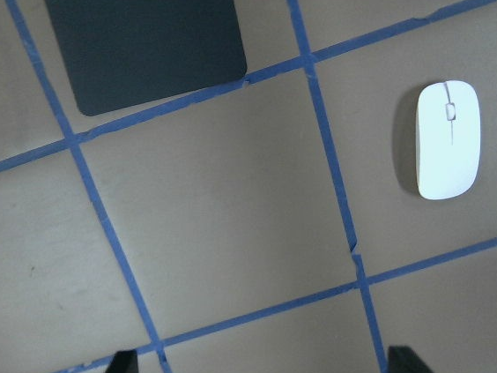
Q1. Does the mouse located at (448, 116) have a width larger than 40mm?
A. No
B. Yes
A1. B. Yes

Q2. The mouse located at (448, 116), length end to end?
A. 203mm
B. 113mm
C. 63mm
A2. B. 113mm

